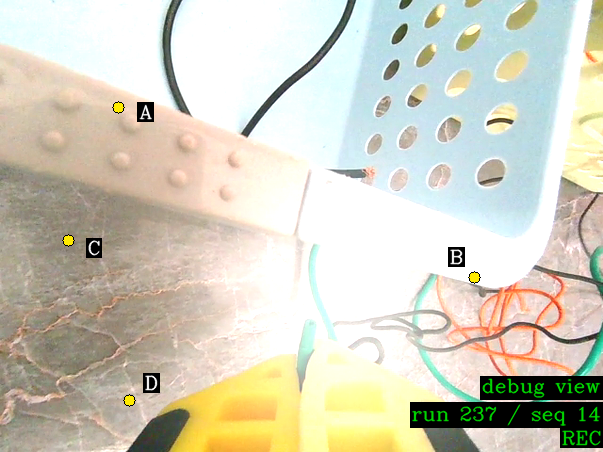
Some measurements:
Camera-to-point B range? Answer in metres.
Roughly 0.071 meters

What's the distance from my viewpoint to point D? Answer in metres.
Roughly 0.120 meters

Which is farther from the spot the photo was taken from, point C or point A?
Point C

